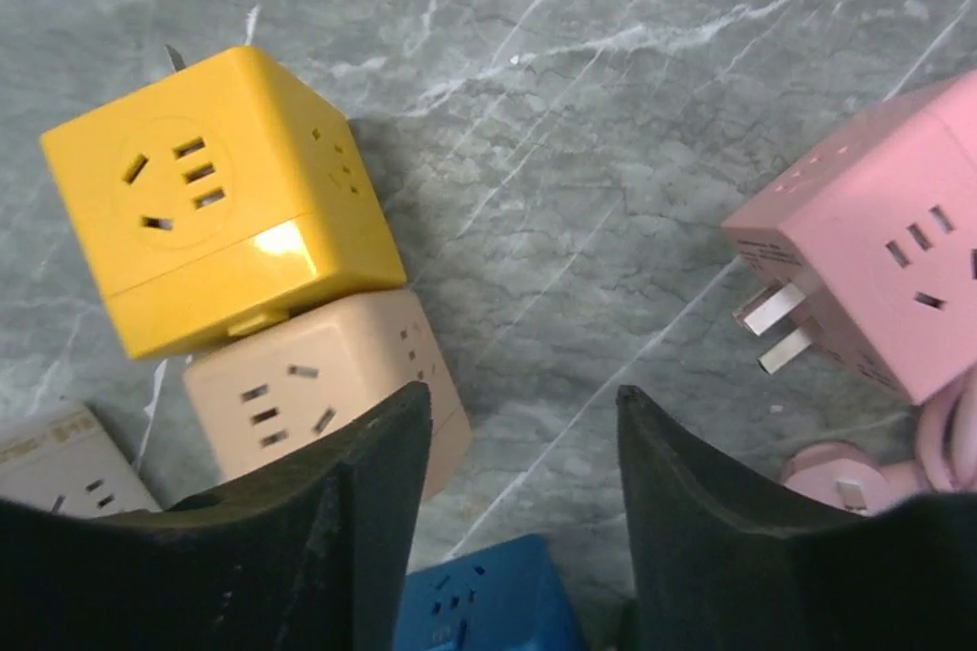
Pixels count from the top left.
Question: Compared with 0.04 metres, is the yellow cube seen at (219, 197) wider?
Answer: Yes

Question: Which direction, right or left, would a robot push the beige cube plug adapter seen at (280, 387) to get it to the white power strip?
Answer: left

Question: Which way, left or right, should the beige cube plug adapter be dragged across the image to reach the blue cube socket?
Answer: right

